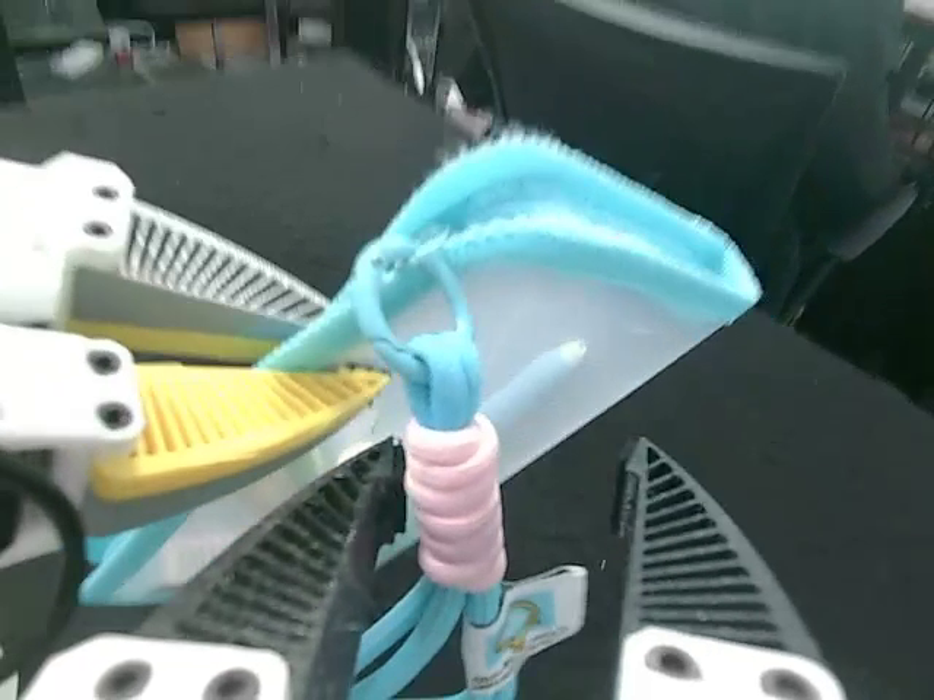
<question>the pink coil, width
Answer in mm. Roughly is fine.</question>
<answer>17 millimeters.</answer>
<question>What is the length of the pink coil at its widest or tallest, whichever is longer?
Options: 30 millimeters | 8 millimeters | 15 millimeters</question>
<answer>30 millimeters</answer>
<question>What is the depth value of the pink coil?
Options: 79 millimeters | 180 millimeters | 272 millimeters | 119 millimeters</question>
<answer>119 millimeters</answer>
